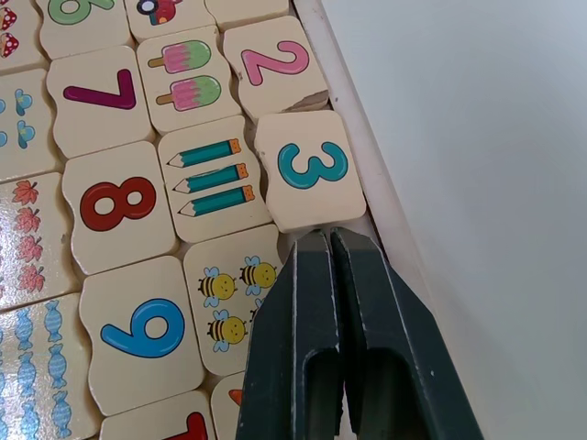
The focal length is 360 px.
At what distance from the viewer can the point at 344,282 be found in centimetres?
8.3

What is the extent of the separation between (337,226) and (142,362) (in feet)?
0.207

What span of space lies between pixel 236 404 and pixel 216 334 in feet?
0.059

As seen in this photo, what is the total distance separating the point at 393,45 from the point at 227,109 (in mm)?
63

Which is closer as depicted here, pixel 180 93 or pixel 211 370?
pixel 211 370

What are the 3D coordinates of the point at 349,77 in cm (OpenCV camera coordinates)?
(1.8, -4.7, 12.0)

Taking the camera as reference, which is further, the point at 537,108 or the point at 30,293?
the point at 537,108

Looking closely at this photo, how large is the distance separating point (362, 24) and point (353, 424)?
0.405ft

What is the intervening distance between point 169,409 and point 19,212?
70 millimetres

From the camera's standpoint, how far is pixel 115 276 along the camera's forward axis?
0.319 feet

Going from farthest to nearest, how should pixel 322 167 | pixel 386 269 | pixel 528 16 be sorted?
pixel 528 16
pixel 322 167
pixel 386 269

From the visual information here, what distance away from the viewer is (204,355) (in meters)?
0.093

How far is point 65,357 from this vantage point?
0.092m

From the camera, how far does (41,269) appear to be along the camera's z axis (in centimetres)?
9.7

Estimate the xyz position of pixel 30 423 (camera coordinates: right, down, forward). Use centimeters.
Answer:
(-6.5, 5.0, 8.7)

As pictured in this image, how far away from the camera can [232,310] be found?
96 mm

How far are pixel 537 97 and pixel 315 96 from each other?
7.8 cm

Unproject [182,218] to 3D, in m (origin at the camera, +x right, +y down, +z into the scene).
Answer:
(-0.032, 0.000, 0.102)

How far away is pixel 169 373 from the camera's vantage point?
0.092m

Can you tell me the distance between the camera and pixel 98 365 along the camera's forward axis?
0.300 feet

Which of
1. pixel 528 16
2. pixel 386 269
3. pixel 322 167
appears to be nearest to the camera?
pixel 386 269

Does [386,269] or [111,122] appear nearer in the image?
[386,269]

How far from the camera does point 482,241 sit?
10.8 cm
